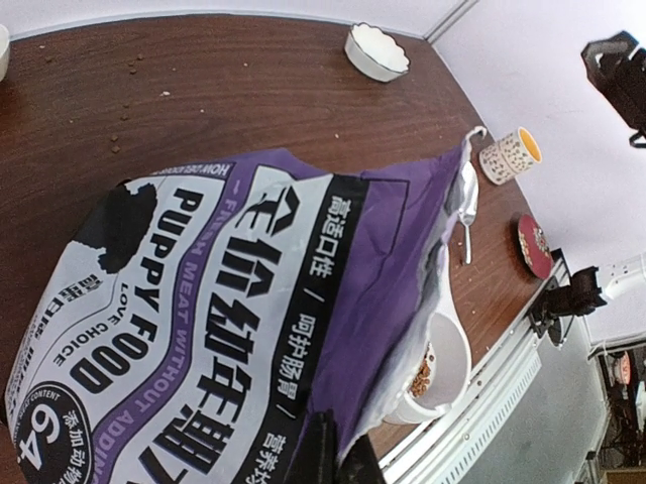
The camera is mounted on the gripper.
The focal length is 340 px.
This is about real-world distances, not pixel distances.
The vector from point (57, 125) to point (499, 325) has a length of 28 inches.
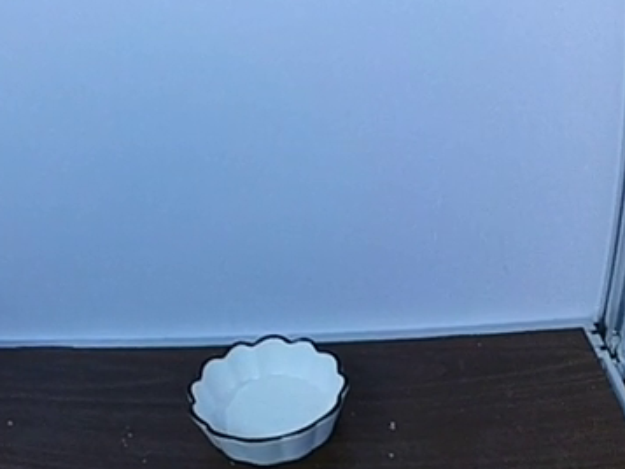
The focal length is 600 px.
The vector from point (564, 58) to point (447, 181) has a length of 7 inches.
